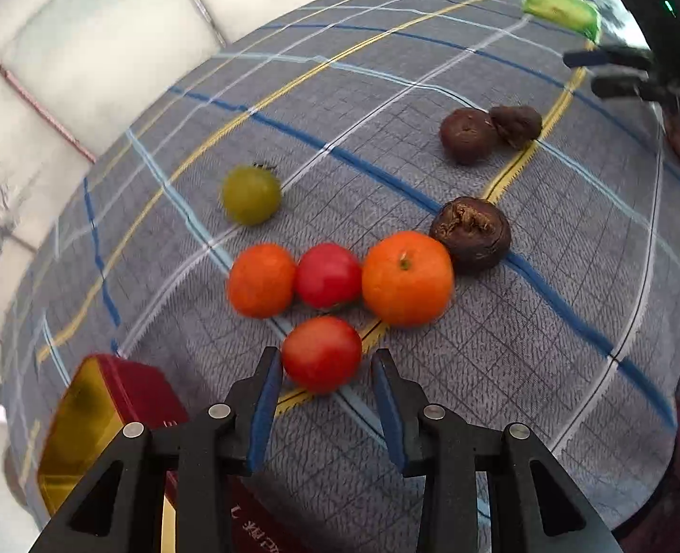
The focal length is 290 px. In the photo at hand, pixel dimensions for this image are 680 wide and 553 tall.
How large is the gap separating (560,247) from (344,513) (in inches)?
6.33

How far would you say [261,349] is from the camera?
0.455 ft

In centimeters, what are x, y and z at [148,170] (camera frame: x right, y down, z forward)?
(-20.7, -11.7, 25.6)

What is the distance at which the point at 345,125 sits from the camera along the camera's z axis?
0.198 meters

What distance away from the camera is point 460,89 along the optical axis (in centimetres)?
19.0

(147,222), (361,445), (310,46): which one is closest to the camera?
(361,445)

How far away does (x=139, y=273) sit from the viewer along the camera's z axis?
19.1cm

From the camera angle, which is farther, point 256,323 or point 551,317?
point 256,323

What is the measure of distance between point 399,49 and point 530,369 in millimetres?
310

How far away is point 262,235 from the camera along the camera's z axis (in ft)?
0.562

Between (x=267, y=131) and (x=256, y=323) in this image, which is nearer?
(x=256, y=323)

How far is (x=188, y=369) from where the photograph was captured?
144mm

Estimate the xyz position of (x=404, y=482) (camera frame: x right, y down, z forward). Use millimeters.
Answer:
(24, 74, 85)

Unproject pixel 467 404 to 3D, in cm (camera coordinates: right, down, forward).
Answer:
(5.6, 5.5, 11.1)

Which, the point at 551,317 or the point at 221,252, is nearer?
the point at 551,317

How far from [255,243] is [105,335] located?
0.505 feet

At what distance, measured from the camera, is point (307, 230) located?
0.166 m

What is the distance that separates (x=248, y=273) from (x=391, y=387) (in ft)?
0.269

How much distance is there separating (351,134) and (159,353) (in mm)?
198

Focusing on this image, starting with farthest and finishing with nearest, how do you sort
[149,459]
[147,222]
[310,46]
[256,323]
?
[310,46] → [147,222] → [256,323] → [149,459]

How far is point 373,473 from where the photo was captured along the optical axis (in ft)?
0.293

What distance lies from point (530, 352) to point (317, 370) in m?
0.097

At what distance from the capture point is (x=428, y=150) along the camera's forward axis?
170mm
